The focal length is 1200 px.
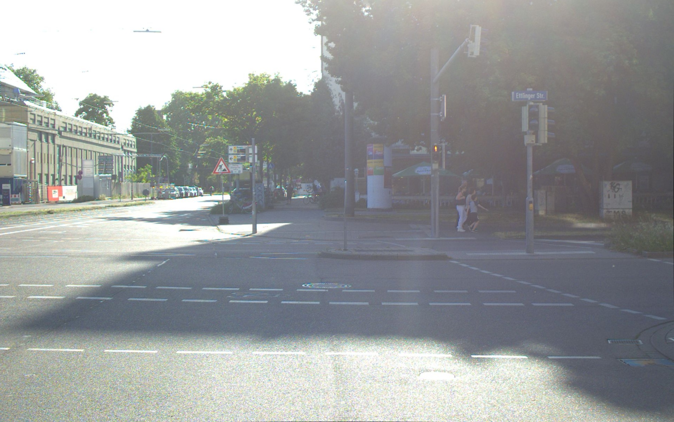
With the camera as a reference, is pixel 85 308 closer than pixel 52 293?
Yes

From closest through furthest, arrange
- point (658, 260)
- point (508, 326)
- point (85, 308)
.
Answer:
1. point (508, 326)
2. point (85, 308)
3. point (658, 260)

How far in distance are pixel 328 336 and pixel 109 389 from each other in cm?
388

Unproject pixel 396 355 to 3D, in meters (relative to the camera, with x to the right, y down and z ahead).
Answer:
(0.59, 1.41, 11.48)

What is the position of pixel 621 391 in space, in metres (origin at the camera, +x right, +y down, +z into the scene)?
(2.30, 1.47, 9.66)

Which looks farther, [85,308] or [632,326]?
[85,308]

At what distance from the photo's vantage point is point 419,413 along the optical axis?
870 cm

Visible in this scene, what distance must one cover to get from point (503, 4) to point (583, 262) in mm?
24014

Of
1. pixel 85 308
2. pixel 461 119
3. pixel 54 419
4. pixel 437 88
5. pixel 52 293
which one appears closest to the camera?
pixel 54 419

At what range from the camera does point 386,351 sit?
11.8 m

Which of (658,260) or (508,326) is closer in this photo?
(508,326)

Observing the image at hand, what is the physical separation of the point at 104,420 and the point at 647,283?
520 inches

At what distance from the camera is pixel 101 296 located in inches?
659

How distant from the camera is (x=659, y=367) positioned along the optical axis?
11105 millimetres

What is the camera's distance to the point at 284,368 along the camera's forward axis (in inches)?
418

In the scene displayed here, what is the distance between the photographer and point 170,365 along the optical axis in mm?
10583

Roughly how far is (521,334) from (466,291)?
16.5 feet

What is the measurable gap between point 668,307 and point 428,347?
18.0 feet

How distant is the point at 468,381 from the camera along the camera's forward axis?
10.1m

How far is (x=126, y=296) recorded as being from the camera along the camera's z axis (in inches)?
666

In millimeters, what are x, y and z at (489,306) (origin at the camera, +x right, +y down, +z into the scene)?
(2105, 1342, 16313)

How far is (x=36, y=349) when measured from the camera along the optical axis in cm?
1149

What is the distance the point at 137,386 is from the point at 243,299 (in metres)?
7.42
